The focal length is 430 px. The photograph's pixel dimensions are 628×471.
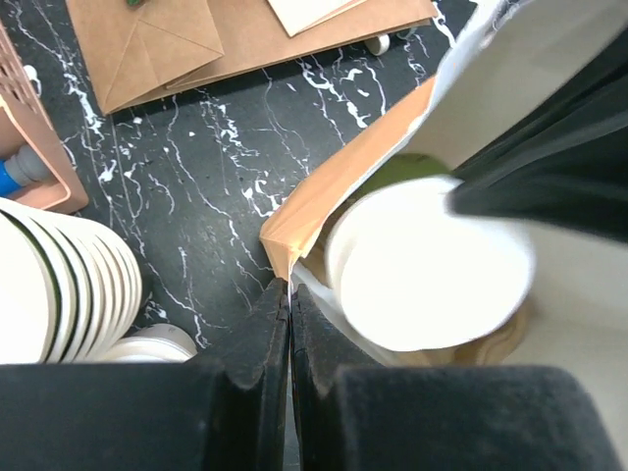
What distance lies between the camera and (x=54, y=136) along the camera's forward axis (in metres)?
0.350

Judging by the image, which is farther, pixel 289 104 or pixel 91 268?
pixel 289 104

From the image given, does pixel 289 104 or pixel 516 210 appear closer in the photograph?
pixel 516 210

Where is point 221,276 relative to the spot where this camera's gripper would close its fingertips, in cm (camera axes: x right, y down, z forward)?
(-7.5, 1.7, 22.8)

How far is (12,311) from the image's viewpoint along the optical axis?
12.8 centimetres

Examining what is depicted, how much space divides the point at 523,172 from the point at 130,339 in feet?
0.752

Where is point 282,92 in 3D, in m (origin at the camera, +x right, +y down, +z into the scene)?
(-0.030, -0.133, 0.396)

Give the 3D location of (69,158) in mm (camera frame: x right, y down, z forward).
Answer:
(-214, -67, 360)

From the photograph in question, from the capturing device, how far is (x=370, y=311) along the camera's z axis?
193mm

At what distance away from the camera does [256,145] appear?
38.9cm

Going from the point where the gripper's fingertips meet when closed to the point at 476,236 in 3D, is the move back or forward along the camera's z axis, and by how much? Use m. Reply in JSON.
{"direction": "forward", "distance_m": 0.033}

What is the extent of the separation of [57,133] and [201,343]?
0.733ft

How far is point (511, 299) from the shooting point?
0.189 metres

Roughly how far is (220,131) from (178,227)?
95 mm

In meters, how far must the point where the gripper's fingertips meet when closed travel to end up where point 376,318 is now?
0.061

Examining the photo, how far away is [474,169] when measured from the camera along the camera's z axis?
0.550ft

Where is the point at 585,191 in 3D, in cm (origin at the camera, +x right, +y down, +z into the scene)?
(9.4, -1.5, 14.9)

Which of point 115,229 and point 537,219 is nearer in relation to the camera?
point 537,219

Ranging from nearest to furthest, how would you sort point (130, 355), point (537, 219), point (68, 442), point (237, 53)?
point (68, 442), point (537, 219), point (130, 355), point (237, 53)

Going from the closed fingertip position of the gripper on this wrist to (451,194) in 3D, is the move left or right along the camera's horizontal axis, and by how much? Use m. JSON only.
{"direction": "right", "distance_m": 0.065}

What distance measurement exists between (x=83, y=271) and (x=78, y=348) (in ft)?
0.105

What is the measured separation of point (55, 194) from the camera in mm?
351

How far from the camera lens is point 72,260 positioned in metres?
0.166

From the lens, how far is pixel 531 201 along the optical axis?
162 millimetres

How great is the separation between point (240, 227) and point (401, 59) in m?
0.227

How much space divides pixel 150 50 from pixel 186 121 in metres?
0.067

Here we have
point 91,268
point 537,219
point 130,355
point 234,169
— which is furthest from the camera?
point 234,169
